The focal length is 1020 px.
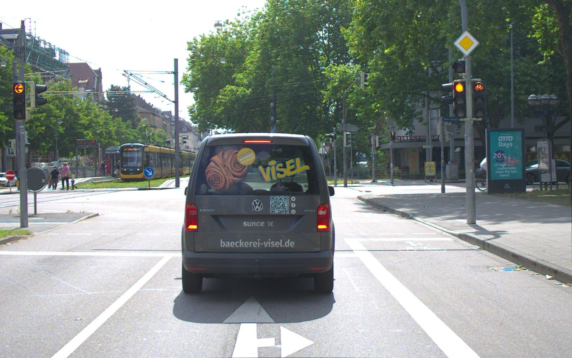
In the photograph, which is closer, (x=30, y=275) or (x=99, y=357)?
(x=99, y=357)

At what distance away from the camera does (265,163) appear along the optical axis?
1112cm

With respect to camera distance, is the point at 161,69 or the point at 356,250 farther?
the point at 161,69

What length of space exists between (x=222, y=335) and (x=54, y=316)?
2.09 m

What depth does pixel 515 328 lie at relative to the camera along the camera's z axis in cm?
934

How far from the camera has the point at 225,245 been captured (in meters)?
11.0

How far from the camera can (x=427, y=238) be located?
63.8ft

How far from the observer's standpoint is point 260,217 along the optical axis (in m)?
11.0

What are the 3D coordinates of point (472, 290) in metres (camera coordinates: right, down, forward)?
(2.25, 1.36, 12.20)

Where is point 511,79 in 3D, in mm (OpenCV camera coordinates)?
(15747, -6606, 70822)

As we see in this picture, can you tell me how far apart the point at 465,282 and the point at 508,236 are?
568cm

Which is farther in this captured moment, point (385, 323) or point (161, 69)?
point (161, 69)

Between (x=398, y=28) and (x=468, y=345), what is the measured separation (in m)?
34.9

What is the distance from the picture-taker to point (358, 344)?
8.66 m

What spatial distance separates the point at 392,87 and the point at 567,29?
2947 centimetres

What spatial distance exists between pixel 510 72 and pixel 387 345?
67809 millimetres

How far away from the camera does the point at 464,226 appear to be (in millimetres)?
22313

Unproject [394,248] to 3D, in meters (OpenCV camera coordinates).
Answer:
(1.93, 1.26, 17.81)

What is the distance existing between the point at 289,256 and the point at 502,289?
2.92 m

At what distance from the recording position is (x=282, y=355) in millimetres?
8034

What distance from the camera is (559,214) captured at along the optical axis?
80.4ft

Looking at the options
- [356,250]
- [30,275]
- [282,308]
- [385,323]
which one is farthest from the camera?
[356,250]

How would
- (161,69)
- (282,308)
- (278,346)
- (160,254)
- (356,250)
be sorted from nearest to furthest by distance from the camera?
(278,346)
(282,308)
(160,254)
(356,250)
(161,69)
